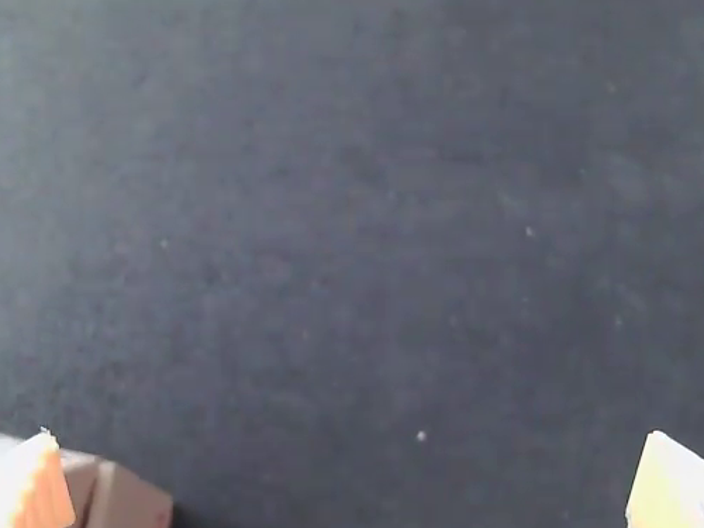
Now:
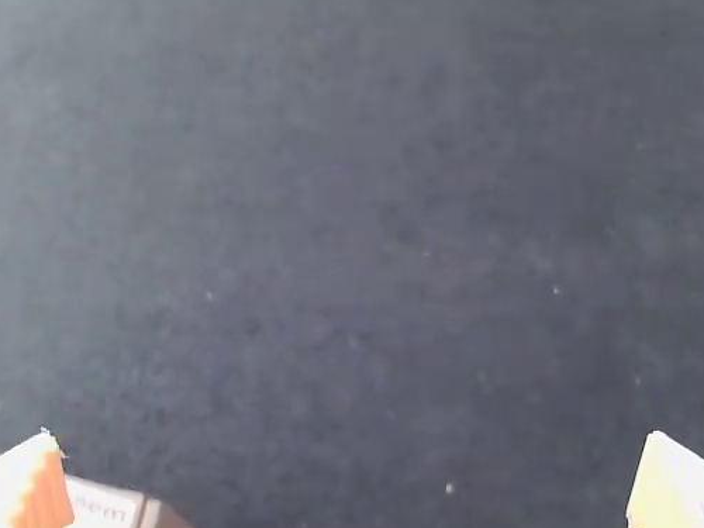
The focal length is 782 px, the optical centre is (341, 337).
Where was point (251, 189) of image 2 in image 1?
[210, 134]
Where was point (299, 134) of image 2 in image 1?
[259, 79]
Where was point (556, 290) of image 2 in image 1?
[529, 232]
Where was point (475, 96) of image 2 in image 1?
[440, 39]
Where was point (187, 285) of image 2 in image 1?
[144, 233]
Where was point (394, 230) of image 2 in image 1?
[358, 171]
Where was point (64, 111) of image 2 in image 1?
[22, 67]
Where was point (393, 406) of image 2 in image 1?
[359, 351]
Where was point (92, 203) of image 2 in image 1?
[48, 155]
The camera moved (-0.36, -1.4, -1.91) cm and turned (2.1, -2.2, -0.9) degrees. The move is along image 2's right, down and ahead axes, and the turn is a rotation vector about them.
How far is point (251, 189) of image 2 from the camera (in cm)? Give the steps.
Match in image 1: (210, 134)
Lens distortion: too large to triangulate
Estimated depth ≈ 47.9 cm
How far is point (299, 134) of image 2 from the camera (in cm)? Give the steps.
Match in image 1: (259, 79)
Lens distortion: too large to triangulate
Estimated depth ≈ 49.5 cm
